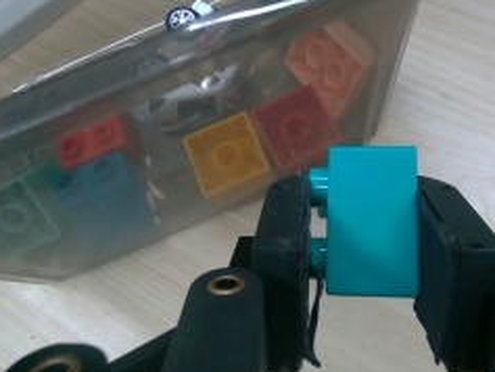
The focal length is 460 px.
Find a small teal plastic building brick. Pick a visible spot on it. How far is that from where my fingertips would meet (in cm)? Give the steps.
Where the fingertips would meet: pixel (354, 207), depth ≈ 11.2 cm
Small teal plastic building brick: pixel (364, 189), depth ≈ 9.7 cm
Ahead = object depth − fingertip depth = 9.7 − 11.2 = -1.5 cm
Right of the fingertips ≈ 0.1 cm
Down from the fingertips ≈ -0.5 cm
Straight-line distance = √(ahead² + right² + down²) = √((-1.5)² + 0.1² + (-0.5)²) = 1.6 cm
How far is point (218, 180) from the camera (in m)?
0.185
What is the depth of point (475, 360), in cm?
7.8
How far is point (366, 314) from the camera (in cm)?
20.0
